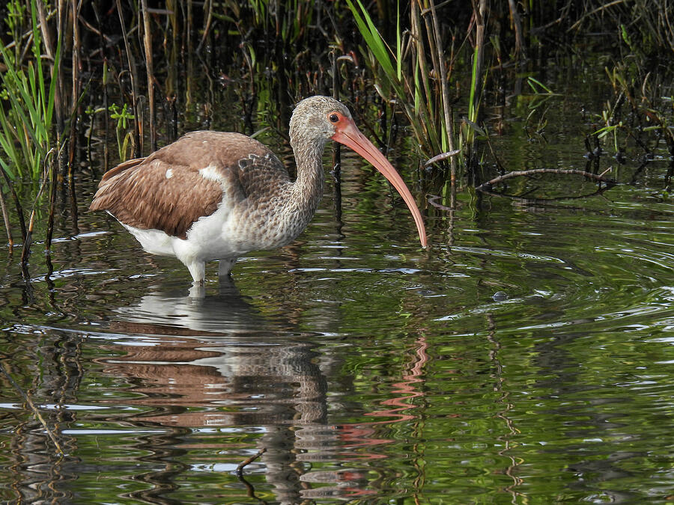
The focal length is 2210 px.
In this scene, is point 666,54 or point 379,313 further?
point 666,54

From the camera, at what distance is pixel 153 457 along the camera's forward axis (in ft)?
28.9

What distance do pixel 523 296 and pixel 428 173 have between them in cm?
615

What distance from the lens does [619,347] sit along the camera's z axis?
37.2ft

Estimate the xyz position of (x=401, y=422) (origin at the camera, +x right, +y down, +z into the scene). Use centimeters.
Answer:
(28, 72, 941)

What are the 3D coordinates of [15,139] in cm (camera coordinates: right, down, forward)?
(-313, -110, 2148)

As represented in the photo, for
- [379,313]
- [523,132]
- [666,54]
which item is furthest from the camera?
[666,54]

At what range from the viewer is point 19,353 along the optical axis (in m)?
11.4

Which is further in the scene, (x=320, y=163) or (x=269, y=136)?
(x=269, y=136)

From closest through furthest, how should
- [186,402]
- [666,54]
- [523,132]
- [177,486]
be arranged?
[177,486], [186,402], [523,132], [666,54]

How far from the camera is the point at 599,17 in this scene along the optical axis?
33406mm

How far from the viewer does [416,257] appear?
14.8 metres

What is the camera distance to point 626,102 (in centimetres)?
2416

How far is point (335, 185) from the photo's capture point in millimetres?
18797

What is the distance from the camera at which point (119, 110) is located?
24641 millimetres

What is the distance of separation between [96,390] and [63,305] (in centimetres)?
273

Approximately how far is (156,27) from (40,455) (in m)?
21.7

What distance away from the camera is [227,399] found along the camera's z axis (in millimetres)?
10086

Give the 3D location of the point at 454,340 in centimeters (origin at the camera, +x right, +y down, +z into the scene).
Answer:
(61, 46, 1155)

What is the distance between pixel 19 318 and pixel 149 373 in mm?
1930

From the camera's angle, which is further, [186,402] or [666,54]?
[666,54]

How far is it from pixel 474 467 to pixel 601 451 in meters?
0.59

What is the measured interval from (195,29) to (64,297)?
62.5 feet
